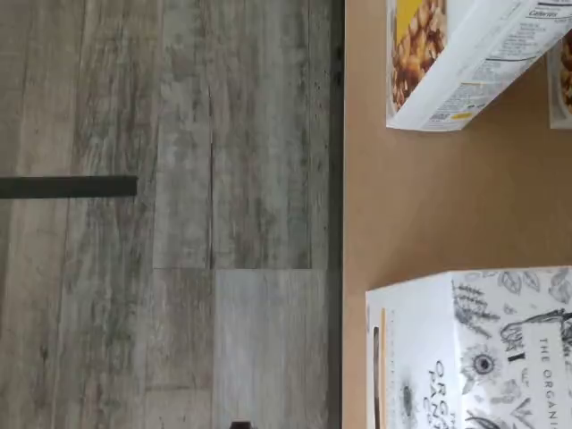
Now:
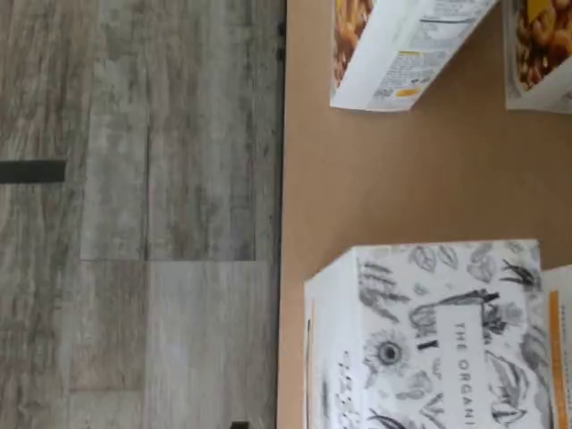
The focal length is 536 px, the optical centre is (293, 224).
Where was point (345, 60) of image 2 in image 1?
[407, 88]
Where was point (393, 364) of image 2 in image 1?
[487, 373]
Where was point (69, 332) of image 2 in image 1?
[143, 335]
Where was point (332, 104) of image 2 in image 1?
[388, 125]
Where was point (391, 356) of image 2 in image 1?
[486, 366]
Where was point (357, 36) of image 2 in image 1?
[424, 70]
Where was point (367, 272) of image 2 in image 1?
[461, 293]
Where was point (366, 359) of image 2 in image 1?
[464, 369]
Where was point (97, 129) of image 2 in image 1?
[165, 146]
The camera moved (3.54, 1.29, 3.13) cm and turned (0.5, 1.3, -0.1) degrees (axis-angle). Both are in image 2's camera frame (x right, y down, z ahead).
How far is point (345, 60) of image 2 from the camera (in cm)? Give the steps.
Same point in image 1: (407, 88)
Lens distortion: small
Without the rotation = (407, 88) rotated by (-0.5, -1.3, 0.1) degrees = (394, 94)
Shift in x = 394 - 345 = 49 px
Pixels from centre = 394 - 293 = 101 px
Depth = (focal length * move right - pixels from centre * move ahead) / shift = (536 * 3.54 - 101 * 3.13) / 49 = (1897.44 - 316.13) / 49 = 1581.31 / 49 = 32.3 cm
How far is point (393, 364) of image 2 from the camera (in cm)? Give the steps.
Same point in image 1: (487, 373)
Lens distortion: small
Without the rotation = (487, 373) rotated by (-0.5, -1.3, 0.1) degrees = (474, 377)
Shift in x = 474 - 393 = 81 px
Pixels from centre = 474 - 293 = 181 px
Depth = (focal length * move right - pixels from centre * move ahead) / shift = (536 * 3.54 - 181 * 3.13) / 81 = (1897.44 - 566.53) / 81 = 1330.91 / 81 = 16.4 cm
